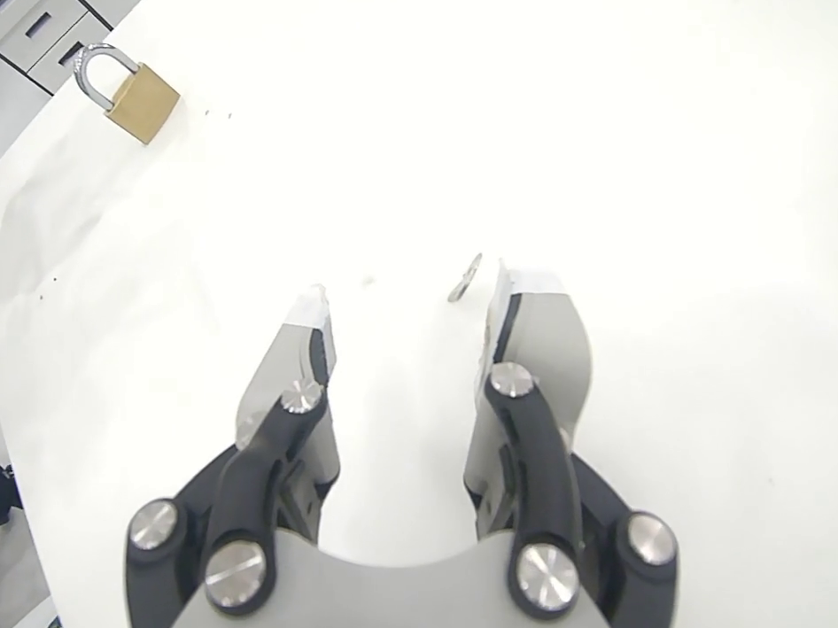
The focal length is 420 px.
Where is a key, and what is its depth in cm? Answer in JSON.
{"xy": [465, 278], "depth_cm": 17.8}
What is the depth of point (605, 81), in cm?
18.4
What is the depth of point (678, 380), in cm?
13.8
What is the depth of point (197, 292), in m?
0.23
